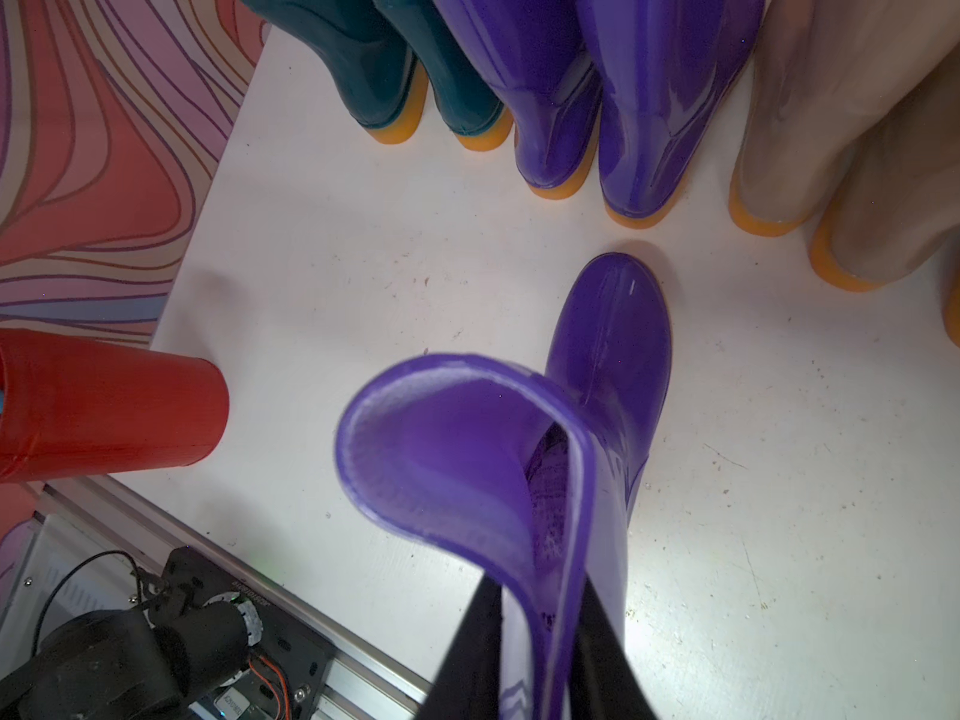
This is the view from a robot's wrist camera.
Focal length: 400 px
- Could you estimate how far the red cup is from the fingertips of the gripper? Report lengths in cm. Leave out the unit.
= 40.4
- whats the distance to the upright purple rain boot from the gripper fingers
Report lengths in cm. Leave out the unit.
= 21.3
